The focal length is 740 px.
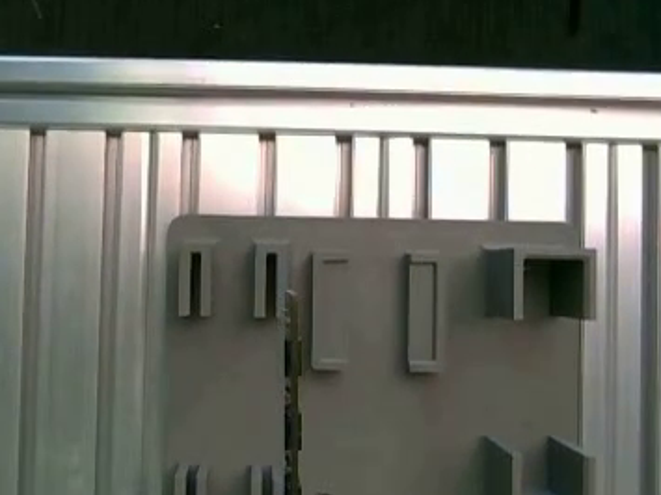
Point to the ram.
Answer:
(295,378)

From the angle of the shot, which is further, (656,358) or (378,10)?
(378,10)

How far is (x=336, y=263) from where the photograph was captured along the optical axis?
0.363 meters

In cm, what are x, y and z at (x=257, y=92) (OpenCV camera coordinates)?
(-3.8, -8.0, 37.7)

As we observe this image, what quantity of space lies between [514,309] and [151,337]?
0.175 meters

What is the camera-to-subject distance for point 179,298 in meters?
0.342

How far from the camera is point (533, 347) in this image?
0.383m

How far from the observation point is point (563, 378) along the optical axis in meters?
0.384

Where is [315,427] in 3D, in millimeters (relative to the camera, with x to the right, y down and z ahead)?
(-8, 89, 370)

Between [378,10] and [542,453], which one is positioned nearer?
[542,453]

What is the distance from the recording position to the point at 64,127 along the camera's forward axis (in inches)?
14.45

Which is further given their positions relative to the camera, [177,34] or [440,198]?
[177,34]

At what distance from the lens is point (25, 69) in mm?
362

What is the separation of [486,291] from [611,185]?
0.089 meters

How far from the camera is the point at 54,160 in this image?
365 mm

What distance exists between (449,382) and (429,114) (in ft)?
0.446

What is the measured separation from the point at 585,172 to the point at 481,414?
5.31 inches

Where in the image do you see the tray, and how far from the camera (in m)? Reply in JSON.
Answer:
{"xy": [377, 432], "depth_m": 0.373}

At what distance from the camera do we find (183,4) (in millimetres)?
1144
